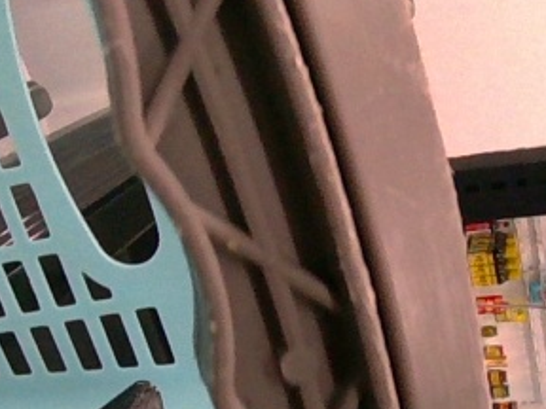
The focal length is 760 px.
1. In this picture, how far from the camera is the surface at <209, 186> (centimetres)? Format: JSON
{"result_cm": 6.8}
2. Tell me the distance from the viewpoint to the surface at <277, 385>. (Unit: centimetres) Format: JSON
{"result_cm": 7.0}
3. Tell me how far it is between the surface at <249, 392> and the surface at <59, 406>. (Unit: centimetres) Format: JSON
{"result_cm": 27.0}
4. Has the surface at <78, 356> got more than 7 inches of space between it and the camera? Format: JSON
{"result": true}
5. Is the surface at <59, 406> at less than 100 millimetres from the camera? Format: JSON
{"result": false}
